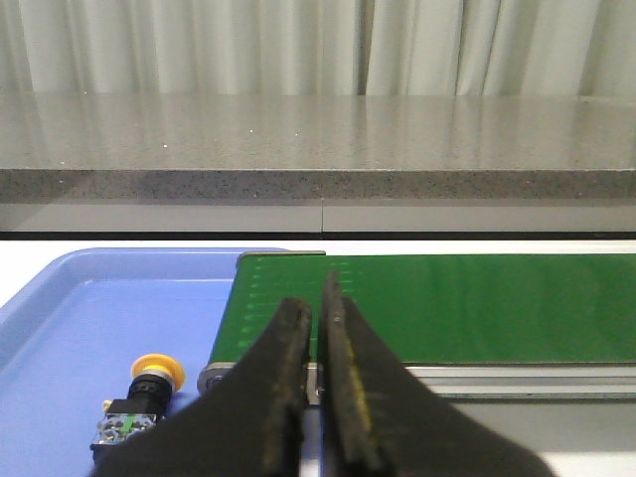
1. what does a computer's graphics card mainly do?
it renders the images that show up on the screen.
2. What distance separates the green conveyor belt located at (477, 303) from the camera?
~36.4 centimeters
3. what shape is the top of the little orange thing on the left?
it's round.
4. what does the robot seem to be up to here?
maybe reaching toward a conveyor
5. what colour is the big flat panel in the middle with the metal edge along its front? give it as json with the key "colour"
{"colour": "green"}
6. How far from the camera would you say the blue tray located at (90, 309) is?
~48.1 centimeters
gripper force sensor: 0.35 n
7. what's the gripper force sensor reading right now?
0.35 n
